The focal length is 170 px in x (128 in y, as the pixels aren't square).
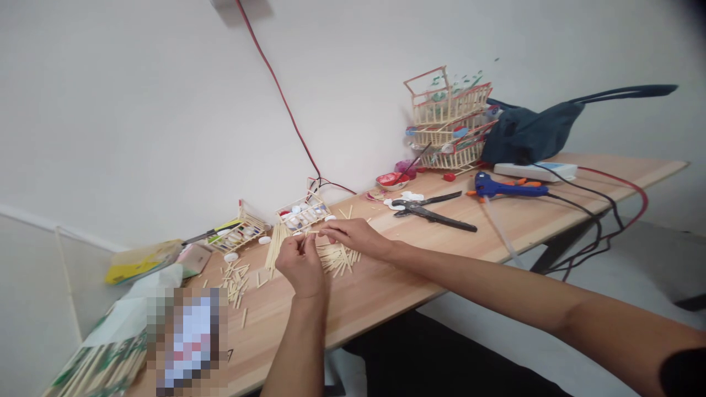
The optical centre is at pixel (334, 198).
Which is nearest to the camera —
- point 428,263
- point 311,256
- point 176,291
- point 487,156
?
point 428,263

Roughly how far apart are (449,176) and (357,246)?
39.9cm

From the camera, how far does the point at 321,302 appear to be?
0.846 ft

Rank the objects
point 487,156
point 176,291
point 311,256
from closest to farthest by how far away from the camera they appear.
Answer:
point 311,256, point 176,291, point 487,156

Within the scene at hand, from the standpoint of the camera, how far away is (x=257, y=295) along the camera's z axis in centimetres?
35.4

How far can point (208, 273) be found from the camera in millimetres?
457

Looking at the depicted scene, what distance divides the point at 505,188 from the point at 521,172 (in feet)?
0.328

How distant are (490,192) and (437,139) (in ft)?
0.720

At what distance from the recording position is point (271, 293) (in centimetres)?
34.8

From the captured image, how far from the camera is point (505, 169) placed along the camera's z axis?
443mm

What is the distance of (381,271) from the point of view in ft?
1.055

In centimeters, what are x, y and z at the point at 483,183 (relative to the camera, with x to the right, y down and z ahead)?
(33.8, -4.5, 39.7)

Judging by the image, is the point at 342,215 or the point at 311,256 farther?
the point at 342,215

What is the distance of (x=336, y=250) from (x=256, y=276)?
20.2 centimetres

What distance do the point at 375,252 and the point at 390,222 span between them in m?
0.168

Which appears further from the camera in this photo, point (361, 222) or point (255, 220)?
point (255, 220)

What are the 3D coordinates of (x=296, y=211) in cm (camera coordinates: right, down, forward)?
(-11.0, 4.9, 50.1)

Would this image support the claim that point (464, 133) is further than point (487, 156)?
No

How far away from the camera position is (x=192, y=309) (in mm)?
351

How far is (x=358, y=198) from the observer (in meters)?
0.572

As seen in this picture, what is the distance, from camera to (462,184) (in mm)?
487

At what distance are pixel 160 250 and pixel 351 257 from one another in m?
0.483

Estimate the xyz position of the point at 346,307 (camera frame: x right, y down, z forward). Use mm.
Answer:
(18, 238, 289)
